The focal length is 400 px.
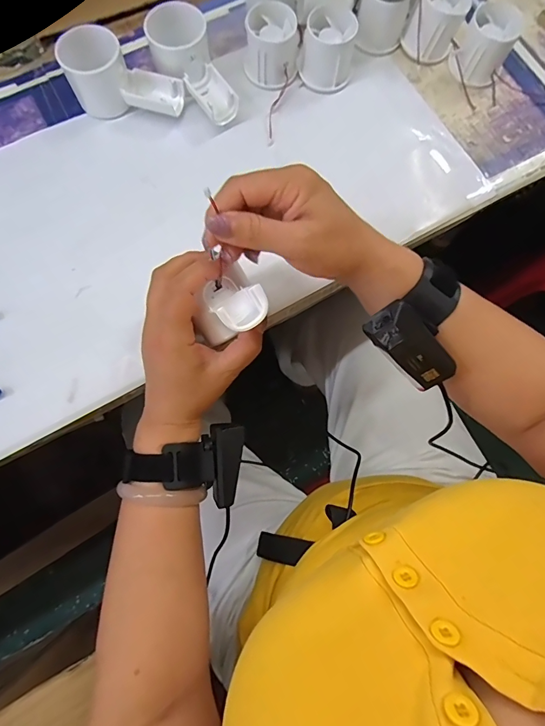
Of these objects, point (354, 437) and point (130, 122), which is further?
point (354, 437)

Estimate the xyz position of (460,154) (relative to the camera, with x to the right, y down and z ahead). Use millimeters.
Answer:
(198, -220, 420)

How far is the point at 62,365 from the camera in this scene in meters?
0.359

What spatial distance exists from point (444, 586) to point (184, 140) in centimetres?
44.7

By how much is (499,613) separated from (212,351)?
0.236 m

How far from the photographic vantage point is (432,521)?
0.238 m

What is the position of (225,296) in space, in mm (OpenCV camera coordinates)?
(-37, -52, 310)

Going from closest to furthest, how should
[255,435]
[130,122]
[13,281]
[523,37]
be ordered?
[13,281], [130,122], [523,37], [255,435]

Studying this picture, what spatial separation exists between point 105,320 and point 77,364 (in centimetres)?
4.8

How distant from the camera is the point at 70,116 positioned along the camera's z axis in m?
0.423

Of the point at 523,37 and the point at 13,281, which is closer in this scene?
the point at 13,281

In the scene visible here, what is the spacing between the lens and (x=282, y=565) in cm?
38.4

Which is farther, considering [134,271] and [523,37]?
[523,37]

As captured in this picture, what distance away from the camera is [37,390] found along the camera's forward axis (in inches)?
13.84

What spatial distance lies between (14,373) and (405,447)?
0.430 meters

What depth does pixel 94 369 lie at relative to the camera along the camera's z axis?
1.188 feet

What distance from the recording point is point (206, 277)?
284 mm

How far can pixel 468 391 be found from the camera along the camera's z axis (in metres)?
0.322

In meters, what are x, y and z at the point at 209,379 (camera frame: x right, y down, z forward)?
(-0.049, 0.013, 0.311)

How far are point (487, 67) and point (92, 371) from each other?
0.505 m

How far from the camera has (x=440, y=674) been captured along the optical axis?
17.3 centimetres

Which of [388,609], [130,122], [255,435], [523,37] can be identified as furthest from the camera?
[255,435]

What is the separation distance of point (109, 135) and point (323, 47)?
233 mm
